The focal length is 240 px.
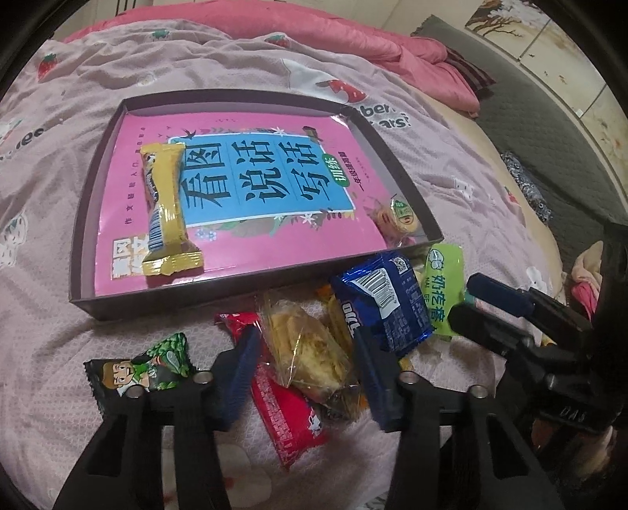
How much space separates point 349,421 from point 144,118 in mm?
341

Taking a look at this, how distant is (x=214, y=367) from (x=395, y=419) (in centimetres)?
6.8

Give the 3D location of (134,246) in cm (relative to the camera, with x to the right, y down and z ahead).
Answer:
(-12.0, -1.5, 13.5)

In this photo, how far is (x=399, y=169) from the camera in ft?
0.820

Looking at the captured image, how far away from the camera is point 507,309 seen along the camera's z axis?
0.134 metres

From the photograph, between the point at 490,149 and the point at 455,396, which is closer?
the point at 455,396

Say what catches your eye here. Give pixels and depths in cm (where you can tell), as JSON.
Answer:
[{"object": "green cartoon packet", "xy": [145, 369], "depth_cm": 10.1}, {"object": "small clear-wrapped cake", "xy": [400, 219]}, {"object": "clear-wrapped pastry", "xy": [306, 345]}, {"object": "grey mat", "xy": [550, 129]}, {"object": "blue packet", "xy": [389, 302], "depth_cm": 13.8}, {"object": "shallow dark box", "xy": [90, 188]}]

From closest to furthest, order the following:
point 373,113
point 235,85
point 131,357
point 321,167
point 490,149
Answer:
point 131,357, point 321,167, point 235,85, point 373,113, point 490,149

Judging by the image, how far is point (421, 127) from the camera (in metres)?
0.380

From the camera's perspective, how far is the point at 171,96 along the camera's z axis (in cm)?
18.2

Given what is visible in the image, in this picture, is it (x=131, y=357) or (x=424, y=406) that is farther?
(x=131, y=357)

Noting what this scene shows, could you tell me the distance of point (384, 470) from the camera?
136mm

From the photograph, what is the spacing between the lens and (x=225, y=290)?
0.447 feet

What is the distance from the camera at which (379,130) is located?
0.318m

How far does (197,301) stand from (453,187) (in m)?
0.378

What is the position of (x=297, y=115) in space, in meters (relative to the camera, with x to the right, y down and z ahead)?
(-0.014, -0.199, 0.269)

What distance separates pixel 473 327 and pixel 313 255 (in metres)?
0.124

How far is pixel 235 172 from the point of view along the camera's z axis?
0.635 feet
